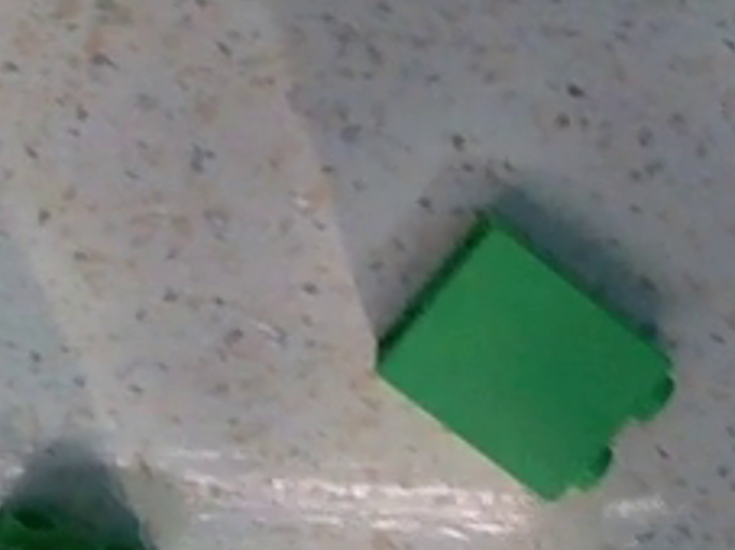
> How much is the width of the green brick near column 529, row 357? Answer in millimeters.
About 41 millimeters, judging by the image.
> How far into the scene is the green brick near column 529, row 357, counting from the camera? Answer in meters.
I'd say 0.205 meters.
